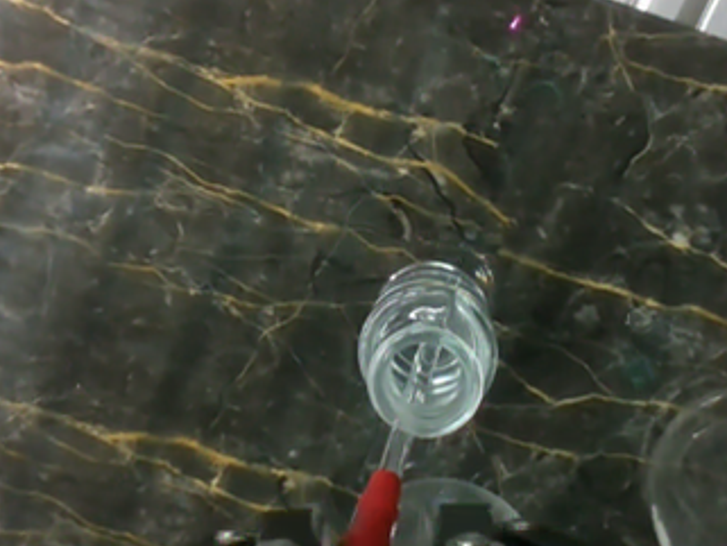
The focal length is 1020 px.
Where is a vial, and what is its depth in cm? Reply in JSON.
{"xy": [426, 336], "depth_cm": 30.5}
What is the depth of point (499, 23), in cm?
35.5
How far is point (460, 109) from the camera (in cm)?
36.2
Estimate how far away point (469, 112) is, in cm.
36.2
